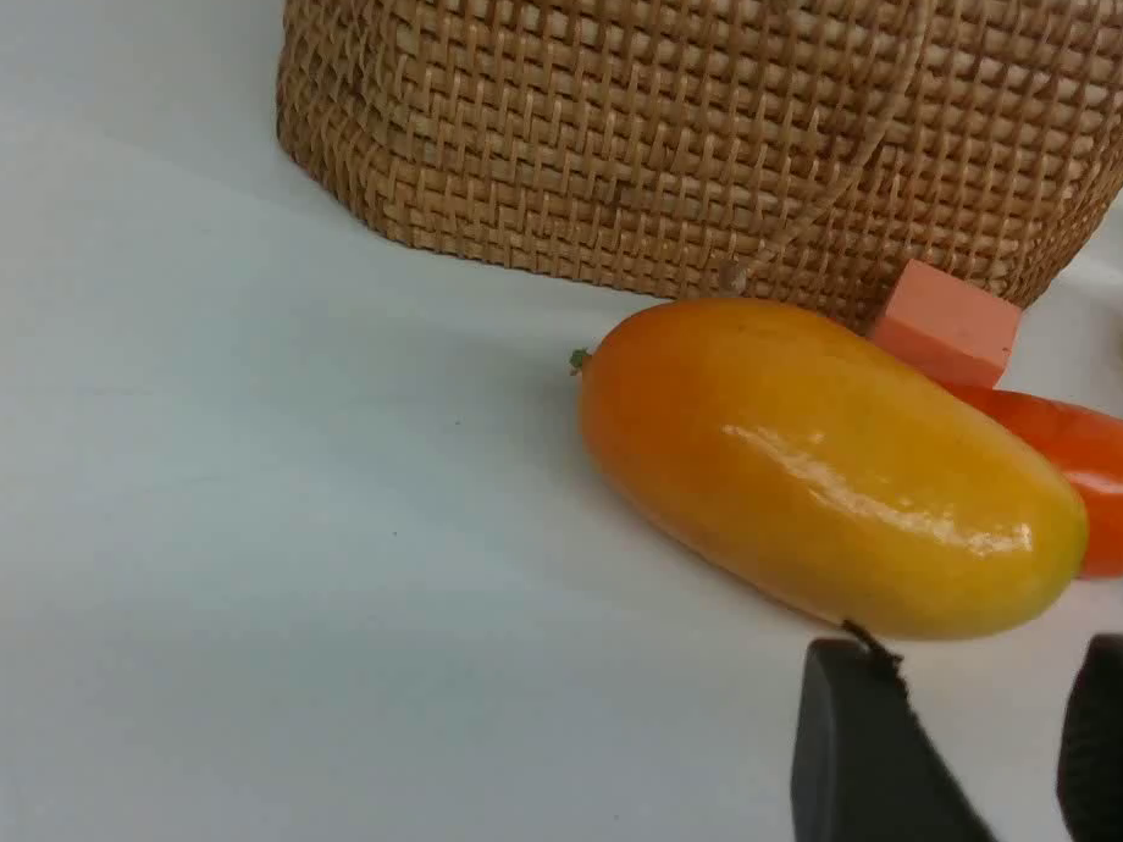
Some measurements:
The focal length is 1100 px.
The span of the mango from edge to edge is 60 millimetres.
End to end, the mango spans about 113 millimetres.
